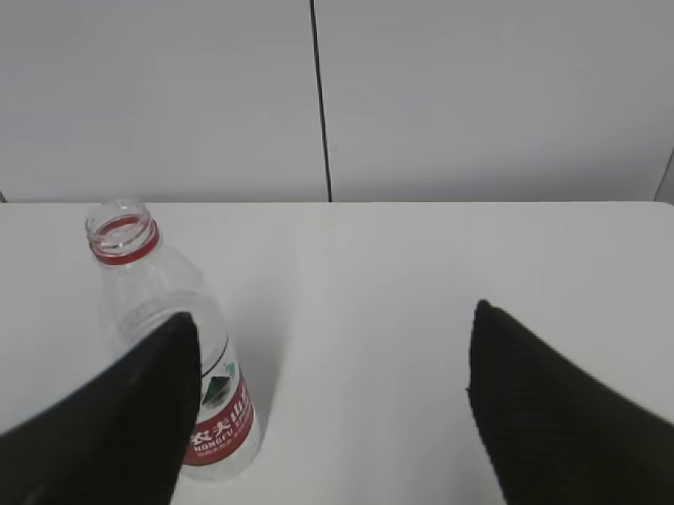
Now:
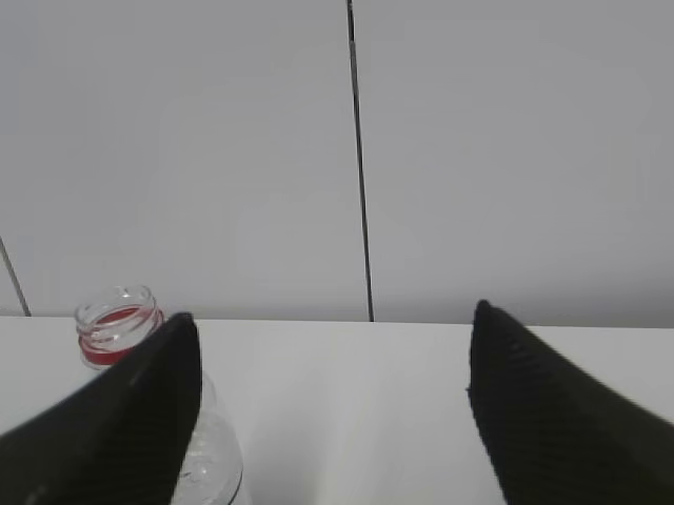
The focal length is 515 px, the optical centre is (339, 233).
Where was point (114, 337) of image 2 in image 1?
[119, 245]
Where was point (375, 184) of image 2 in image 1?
[332, 74]
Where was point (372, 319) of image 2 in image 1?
[330, 198]
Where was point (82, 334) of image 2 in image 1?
[92, 241]
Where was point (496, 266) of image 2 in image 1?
[443, 150]
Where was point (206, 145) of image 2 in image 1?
[163, 34]
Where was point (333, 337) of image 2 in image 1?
[296, 216]
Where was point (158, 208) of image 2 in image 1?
[120, 98]
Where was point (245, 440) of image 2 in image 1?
[225, 306]
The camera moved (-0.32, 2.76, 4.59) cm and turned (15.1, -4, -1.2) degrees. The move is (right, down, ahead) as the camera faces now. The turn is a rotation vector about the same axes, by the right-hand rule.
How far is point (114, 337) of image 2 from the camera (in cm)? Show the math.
Match in image 1: (119, 245)
Lens distortion: small
Corrected for the turn = (119, 245) rotated by (-15.1, 4, 1.2) degrees = (151, 378)
Parallax in y = 378 - 337 = 41 px
Pixels from centre = 378 - 233 = 145 px
Depth = (focal length · move down - pixels from centre · move ahead) / parallax = (515 · 2.76 - 145 · 4.59) / 41 = (1421.4 - 665.55) / 41 = 755.85 / 41 = 18.4 cm
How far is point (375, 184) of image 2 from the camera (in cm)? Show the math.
Match in image 1: (332, 74)
Lens distortion: small
Corrected for the turn = (332, 74) rotated by (-15.1, 4, 1.2) degrees = (370, 215)
Parallax in y = 215 - 184 = 31 px
Pixels from centre = 215 - 233 = -18 px
Depth = (focal length · move down - pixels from centre · move ahead) / parallax = (515 · 2.76 - (-18) · 4.59) / 31 = (1421.4 - (-82.62)) / 31 = 1504.02 / 31 = 48.5 cm
